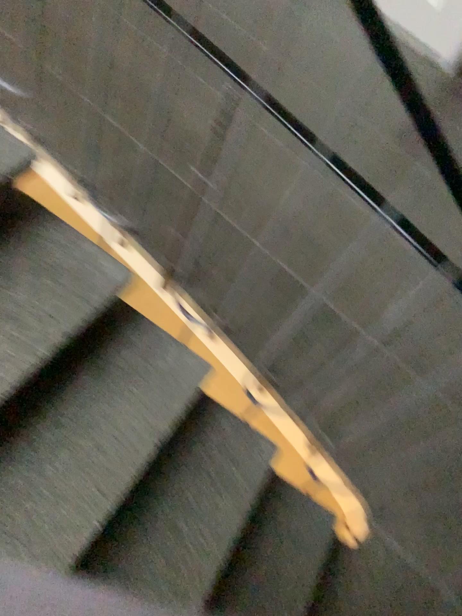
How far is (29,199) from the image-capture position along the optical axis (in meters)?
1.22

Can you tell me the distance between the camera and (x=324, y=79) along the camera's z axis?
3.44m

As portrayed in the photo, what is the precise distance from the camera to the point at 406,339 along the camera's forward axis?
2297 mm

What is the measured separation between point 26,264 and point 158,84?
1.92 m

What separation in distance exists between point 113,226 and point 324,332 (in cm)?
96

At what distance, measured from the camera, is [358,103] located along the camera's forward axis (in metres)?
3.37

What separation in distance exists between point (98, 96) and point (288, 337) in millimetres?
1635

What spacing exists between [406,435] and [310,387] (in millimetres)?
467

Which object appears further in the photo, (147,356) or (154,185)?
(154,185)

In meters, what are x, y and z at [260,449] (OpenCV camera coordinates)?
(0.09, 0.43, 1.46)

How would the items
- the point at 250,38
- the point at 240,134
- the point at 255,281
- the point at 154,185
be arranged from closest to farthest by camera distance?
the point at 255,281, the point at 154,185, the point at 240,134, the point at 250,38

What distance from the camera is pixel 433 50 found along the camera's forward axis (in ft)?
12.7

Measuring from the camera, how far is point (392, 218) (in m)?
2.76

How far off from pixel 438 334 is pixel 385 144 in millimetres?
1424

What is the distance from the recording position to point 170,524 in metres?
1.26

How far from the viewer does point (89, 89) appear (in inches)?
103

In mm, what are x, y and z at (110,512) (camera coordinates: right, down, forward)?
(-264, 466, 1122)

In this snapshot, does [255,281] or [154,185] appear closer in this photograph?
[255,281]

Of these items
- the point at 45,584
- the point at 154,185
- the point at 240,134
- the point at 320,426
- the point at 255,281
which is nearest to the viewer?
the point at 45,584

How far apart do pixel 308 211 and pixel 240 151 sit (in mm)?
486

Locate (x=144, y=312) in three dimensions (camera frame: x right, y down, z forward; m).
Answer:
(-0.24, 0.03, 1.39)

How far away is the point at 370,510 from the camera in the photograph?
1.67 meters

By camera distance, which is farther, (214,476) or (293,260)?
(293,260)
